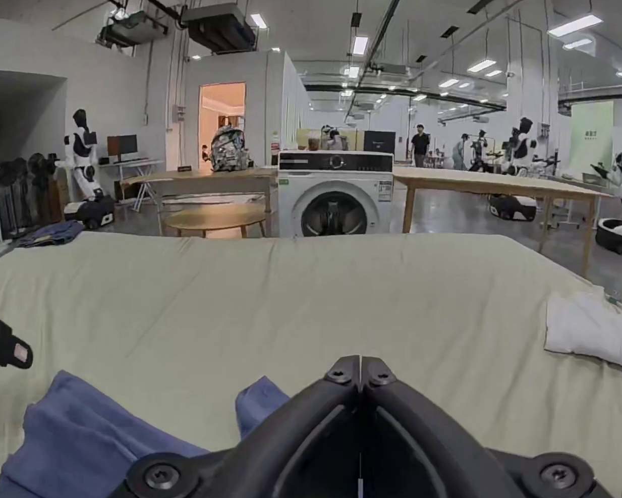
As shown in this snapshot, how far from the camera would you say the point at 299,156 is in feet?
4.54

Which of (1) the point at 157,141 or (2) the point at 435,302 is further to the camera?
(1) the point at 157,141

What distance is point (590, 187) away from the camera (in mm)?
2703

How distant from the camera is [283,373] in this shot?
0.39m

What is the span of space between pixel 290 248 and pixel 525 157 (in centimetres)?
409.0

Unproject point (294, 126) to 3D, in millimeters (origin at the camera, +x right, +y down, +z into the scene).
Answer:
(-526, -3287, 7312)

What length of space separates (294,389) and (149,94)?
22.322 feet

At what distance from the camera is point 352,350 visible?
0.42 meters

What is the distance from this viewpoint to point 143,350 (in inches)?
16.30

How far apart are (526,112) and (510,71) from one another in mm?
1200

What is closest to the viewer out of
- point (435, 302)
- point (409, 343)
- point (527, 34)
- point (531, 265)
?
point (409, 343)

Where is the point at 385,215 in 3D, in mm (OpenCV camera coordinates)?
(391, -175, 1464)

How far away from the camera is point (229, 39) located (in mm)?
4639

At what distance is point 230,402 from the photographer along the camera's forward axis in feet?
1.10

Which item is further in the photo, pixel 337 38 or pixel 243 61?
pixel 337 38

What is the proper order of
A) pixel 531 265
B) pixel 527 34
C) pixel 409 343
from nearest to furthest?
pixel 409 343, pixel 531 265, pixel 527 34

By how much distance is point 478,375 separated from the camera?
0.34m

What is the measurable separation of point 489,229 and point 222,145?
3328 mm

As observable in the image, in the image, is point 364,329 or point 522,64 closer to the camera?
point 364,329

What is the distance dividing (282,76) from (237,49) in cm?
123.0

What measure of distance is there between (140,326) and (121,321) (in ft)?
0.17

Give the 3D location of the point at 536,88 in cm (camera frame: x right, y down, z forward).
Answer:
(489.0, -359.7, 431.3)

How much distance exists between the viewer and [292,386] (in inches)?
14.25
